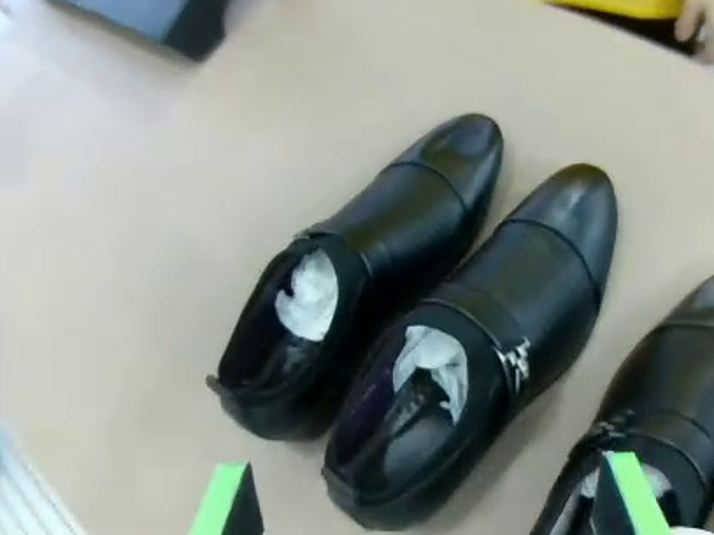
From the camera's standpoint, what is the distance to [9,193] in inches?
26.03

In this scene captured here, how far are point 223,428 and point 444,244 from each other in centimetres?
21.2

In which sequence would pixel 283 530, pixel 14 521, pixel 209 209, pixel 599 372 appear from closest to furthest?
1. pixel 599 372
2. pixel 283 530
3. pixel 209 209
4. pixel 14 521

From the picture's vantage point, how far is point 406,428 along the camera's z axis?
1.074ft

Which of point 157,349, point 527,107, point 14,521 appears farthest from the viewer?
point 14,521

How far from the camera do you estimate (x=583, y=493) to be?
0.965 feet

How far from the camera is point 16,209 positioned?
64.6cm

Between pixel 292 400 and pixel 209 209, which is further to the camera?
pixel 209 209

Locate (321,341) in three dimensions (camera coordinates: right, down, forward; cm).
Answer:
(-2.1, 4.3, 36.9)

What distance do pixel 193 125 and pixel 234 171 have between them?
82 mm

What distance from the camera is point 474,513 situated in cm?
37.7

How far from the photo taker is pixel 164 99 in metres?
0.620

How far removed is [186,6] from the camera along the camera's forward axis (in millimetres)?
566

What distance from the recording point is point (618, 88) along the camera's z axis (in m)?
0.454

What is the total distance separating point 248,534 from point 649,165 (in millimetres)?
401

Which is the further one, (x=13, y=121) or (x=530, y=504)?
(x=13, y=121)

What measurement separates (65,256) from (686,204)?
54.9cm

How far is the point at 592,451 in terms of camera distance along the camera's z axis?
0.297 metres

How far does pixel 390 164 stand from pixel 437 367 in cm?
16.9

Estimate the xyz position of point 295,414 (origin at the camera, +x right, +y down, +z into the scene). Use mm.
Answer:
(-38, 88, 377)

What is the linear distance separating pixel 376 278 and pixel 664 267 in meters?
0.194

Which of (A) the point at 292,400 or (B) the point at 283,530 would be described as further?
(B) the point at 283,530

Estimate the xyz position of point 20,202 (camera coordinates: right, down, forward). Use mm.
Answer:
(-380, -75, 648)
